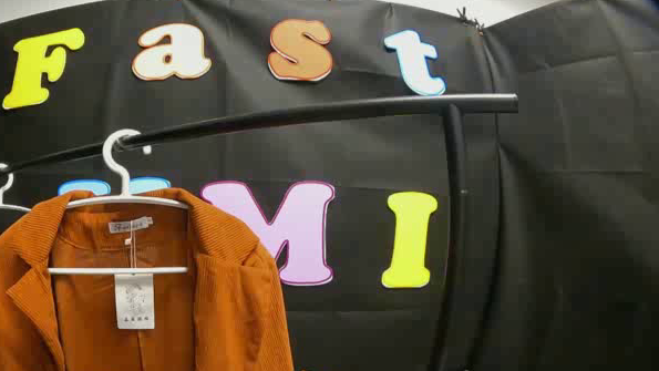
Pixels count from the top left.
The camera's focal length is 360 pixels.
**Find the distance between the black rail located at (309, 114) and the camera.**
roughly 13.5 inches

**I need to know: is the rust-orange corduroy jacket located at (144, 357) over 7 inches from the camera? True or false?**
true

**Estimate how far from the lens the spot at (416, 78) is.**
roughly 47.7 inches

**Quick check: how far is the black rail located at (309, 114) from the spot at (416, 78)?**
roughly 39.6 inches

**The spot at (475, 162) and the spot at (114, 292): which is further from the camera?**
the spot at (475, 162)

